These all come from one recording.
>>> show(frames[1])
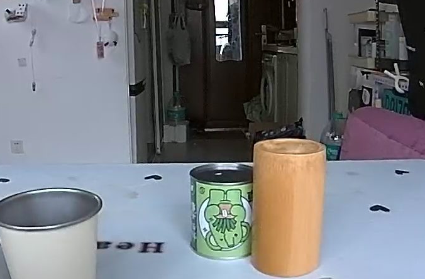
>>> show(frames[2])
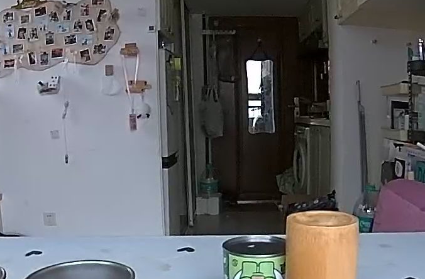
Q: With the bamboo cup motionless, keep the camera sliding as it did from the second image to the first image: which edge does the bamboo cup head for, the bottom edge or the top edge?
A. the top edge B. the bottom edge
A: A.
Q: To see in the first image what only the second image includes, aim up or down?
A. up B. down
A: A.
